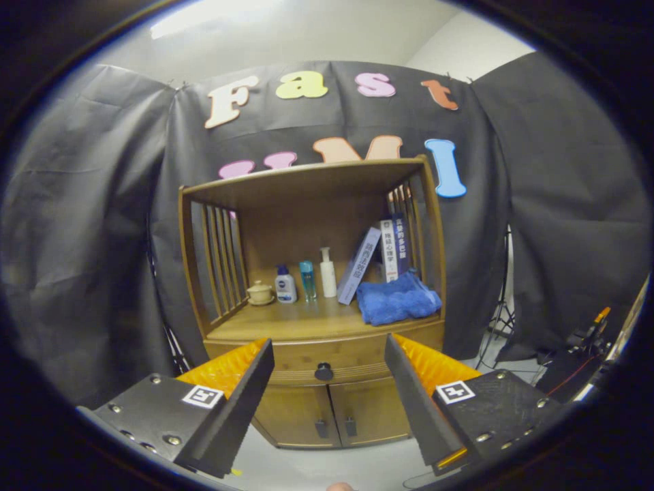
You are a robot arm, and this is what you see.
Quick one: depth of the folded blue towel at (397,299)?
A. 43cm
B. 28cm
Answer: A
Quick one: depth of the small cup at (261,293)?
A. 66cm
B. 43cm
C. 28cm
Answer: A
Quick one: depth of the countertop at (291,324)?
A. 49cm
B. 104cm
C. 219cm
Answer: A
Quick one: depth of the wooden cabinet at (304,205)?
A. 76cm
B. 45cm
Answer: A
Quick one: depth of the dark round knob at (323,371)?
A. 64cm
B. 111cm
C. 37cm
Answer: C
Quick one: depth of pixel (159,356)?
A. 55cm
B. 117cm
Answer: A
Give the 3D distance separating the folded blue towel at (397,299) and the dark round knob at (323,371).
A. 22cm
B. 48cm
C. 104cm
D. 10cm
Answer: A
